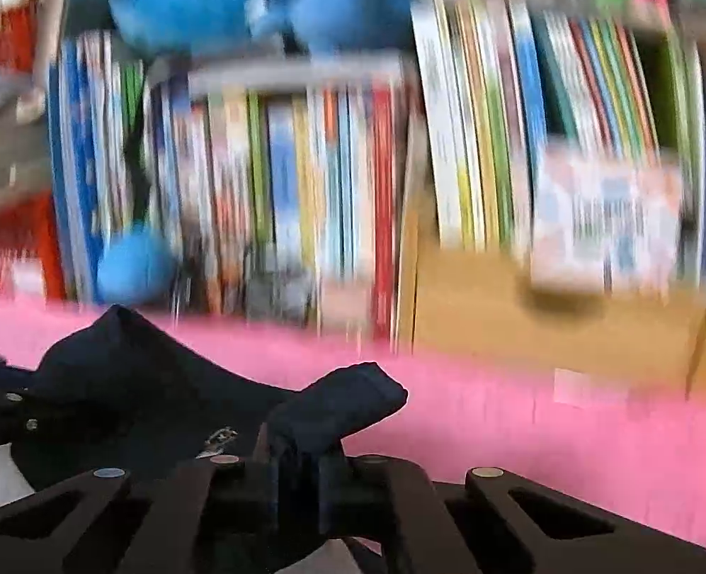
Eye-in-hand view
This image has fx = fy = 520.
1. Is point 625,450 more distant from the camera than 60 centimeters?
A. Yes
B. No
B
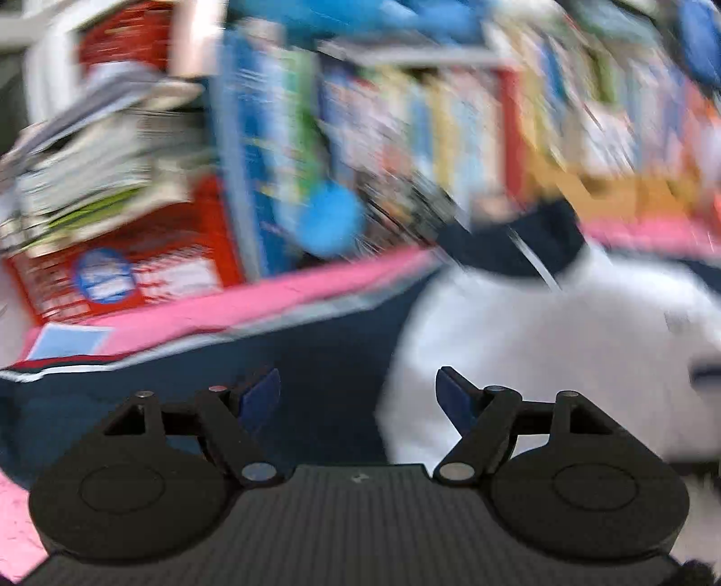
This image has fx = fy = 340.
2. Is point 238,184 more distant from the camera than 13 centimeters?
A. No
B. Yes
B
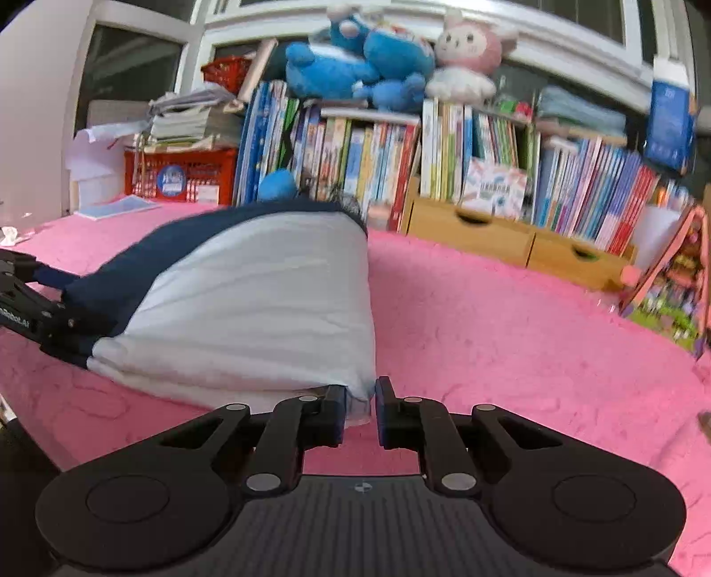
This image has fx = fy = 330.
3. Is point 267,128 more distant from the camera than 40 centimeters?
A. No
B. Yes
B
